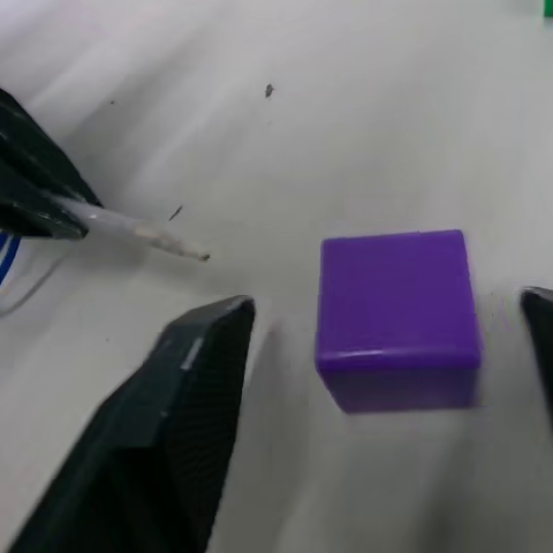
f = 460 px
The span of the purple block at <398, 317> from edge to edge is 2.9 cm.
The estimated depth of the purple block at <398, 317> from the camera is 8.3 cm.
